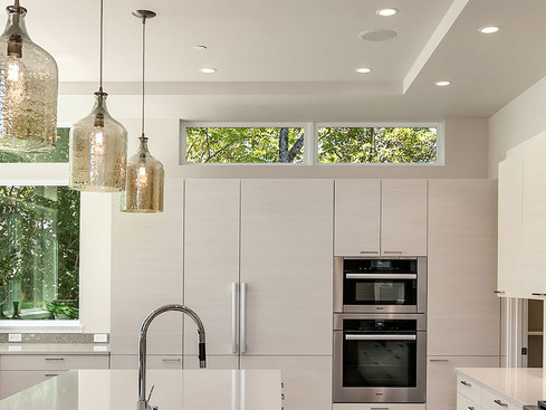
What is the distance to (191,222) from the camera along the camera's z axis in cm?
531

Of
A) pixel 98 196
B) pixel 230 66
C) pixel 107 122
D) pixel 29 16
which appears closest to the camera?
pixel 107 122

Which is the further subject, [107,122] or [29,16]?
[29,16]

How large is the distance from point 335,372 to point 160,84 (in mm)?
2416

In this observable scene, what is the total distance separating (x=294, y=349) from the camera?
519 cm

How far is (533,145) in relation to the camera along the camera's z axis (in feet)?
12.7

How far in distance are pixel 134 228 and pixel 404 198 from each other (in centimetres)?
200

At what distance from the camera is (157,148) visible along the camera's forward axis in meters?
5.83

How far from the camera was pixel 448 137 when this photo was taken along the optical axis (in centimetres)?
582

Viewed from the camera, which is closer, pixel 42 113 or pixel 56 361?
pixel 42 113

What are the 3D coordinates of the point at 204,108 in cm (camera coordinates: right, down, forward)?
(-52, -72, 551)

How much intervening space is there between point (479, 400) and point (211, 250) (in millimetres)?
2261

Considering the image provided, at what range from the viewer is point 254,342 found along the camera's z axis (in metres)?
5.20

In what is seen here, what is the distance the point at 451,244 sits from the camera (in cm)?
527

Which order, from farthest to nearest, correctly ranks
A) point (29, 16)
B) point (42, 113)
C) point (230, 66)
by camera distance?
point (230, 66)
point (29, 16)
point (42, 113)

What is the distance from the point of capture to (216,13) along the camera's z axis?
3844 millimetres

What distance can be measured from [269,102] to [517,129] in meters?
1.75

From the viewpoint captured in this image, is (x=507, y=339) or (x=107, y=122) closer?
(x=107, y=122)

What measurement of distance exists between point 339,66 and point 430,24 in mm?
896

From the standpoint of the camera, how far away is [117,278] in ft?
17.3

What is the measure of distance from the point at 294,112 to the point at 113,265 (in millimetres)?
1796

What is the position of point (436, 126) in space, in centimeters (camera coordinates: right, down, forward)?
(132, -63, 596)

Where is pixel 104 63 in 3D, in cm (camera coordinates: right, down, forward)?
(-107, -90, 464)
